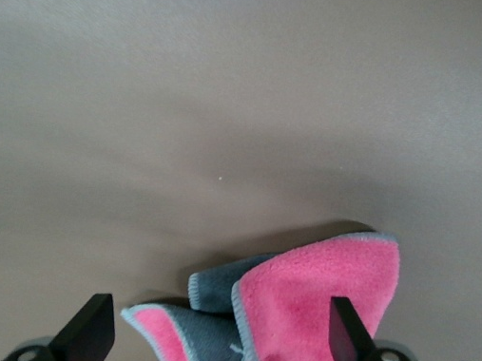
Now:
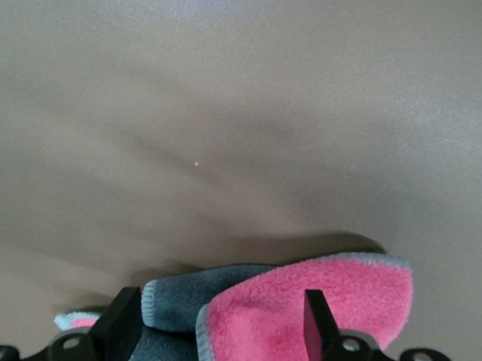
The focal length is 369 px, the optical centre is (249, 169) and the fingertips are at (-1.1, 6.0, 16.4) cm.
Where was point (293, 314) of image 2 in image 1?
[306, 283]
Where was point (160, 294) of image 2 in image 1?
[202, 282]
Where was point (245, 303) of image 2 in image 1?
[268, 275]
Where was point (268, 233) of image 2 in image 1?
[281, 225]
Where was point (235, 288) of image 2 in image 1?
[259, 265]
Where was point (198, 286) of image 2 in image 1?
[231, 272]
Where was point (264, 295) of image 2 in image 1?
[282, 268]
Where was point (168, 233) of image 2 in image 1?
[204, 234]
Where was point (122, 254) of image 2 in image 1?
[168, 255]
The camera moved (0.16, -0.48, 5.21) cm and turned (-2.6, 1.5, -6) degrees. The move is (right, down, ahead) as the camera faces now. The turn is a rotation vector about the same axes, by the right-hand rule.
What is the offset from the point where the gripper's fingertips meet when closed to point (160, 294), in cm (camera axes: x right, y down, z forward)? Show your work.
In image 1: (202, 282)
Lens distortion: small
Corrected for the turn = (202, 282) rotated by (2.6, -1.5, 6) degrees = (182, 258)
Shift in y = 258 - 294 = -36 px
Pixels from centre = 258 - 169 = 89 px
Depth = (focal length * move down - pixels from centre * move ahead) / shift = (369 * (-0.48) - 89 * 5.21) / (-36) = (-177.12 - 463.69) / (-36) = -640.81 / (-36) = 17.8 cm
Right of the camera = (x - centre x) * depth / focal length = (160 - 249) * 17.8 / 369 = -4.3 cm
Down from the camera = (y - centre y) * depth / focal length = (294 - 169) * 17.8 / 369 = 6.0 cm
Offset = (right, down, depth) - fingertips = (-4.3, 6.0, 17.8) - (-1.1, 6.0, 16.4) = (-3.2, 0.0, 1.4) cm
Between the fingers? maybe
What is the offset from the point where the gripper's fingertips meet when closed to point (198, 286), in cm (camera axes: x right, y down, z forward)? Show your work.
In image 1: (231, 272)
Lens distortion: small
Corrected for the turn = (231, 272) rotated by (2.6, -1.5, 6) degrees = (212, 251)
Shift in y = 251 - 286 = -35 px
Pixels from centre = 251 - 169 = 82 px
Depth = (focal length * move down - pixels from centre * move ahead) / shift = (369 * (-0.48) - 82 * 5.21) / (-35) = (-177.12 - 427.22) / (-35) = -604.34 / (-35) = 17.3 cm
Right of the camera = (x - centre x) * depth / focal length = (198 - 249) * 17.3 / 369 = -2.4 cm
Down from the camera = (y - centre y) * depth / focal length = (286 - 169) * 17.3 / 369 = 5.5 cm
Offset = (right, down, depth) - fingertips = (-2.4, 5.5, 17.3) - (-1.1, 6.0, 16.4) = (-1.3, -0.5, 0.9) cm
Between the fingers? maybe
